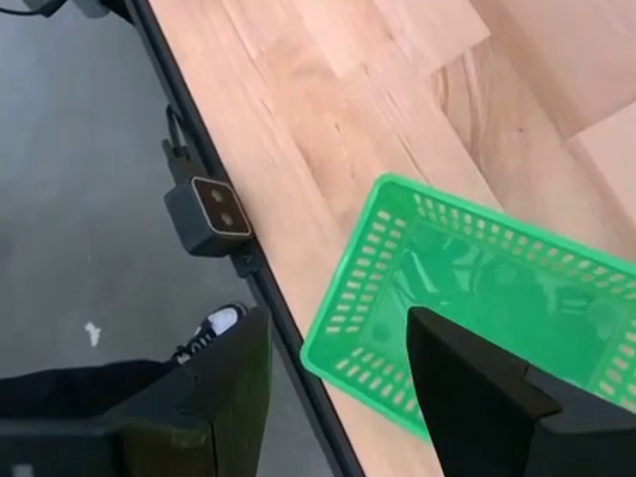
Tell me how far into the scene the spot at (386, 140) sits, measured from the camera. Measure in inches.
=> Looks like 11.6 inches.
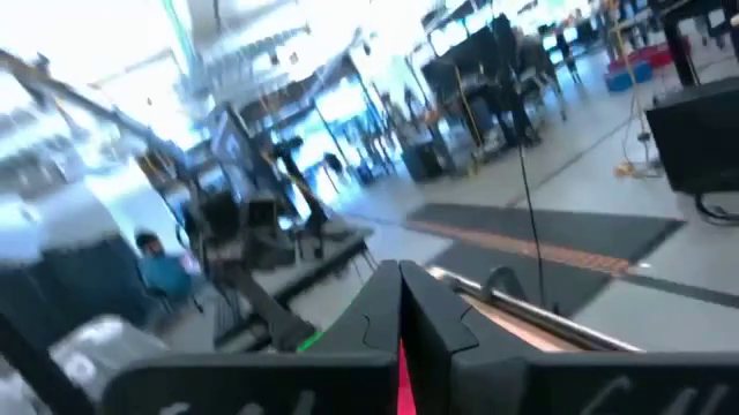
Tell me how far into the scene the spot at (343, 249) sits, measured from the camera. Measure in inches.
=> Looks like 48.8 inches.
